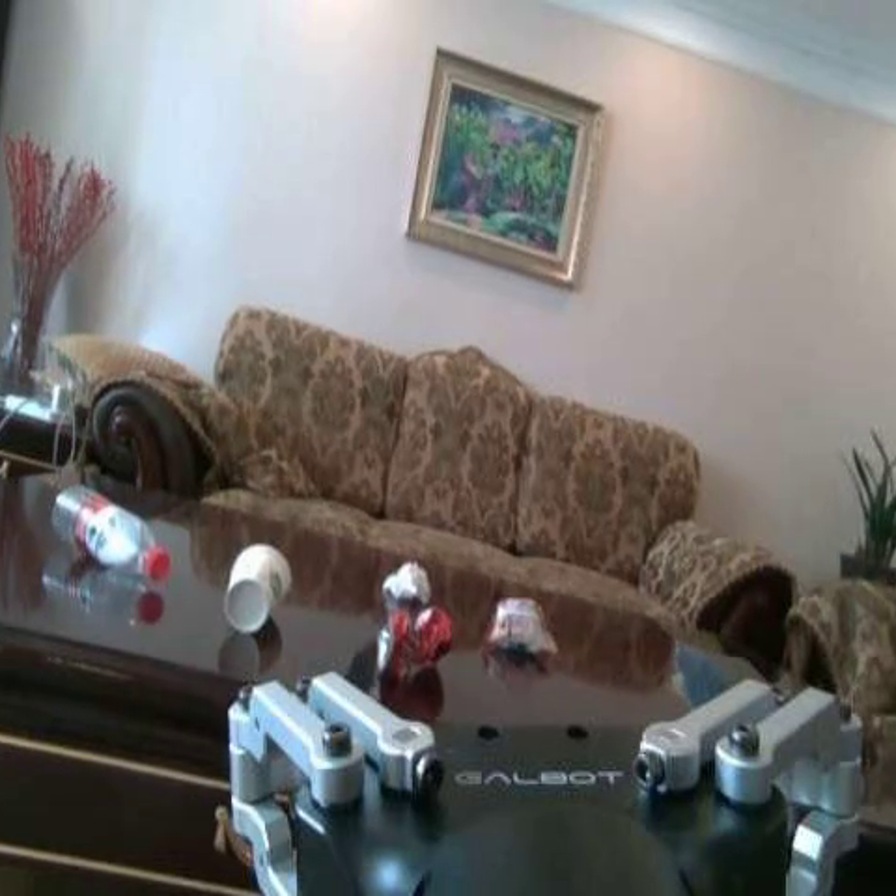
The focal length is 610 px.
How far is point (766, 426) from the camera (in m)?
3.089
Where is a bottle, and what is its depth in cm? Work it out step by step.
Location: (84, 518)
Endpoints: (56, 502), (169, 571)
Span in pixels = sqrt((169 - 56)**2 + (571 - 502)**2) = 132 px
True span ~ 21.0 cm
Distance = focal length * true span / span in pixels = 610 * 21.0 / 132 = 97.0 cm
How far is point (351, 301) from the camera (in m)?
2.902
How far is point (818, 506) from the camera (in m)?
3.117
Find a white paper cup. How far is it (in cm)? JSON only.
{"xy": [260, 579], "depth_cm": 82.4}
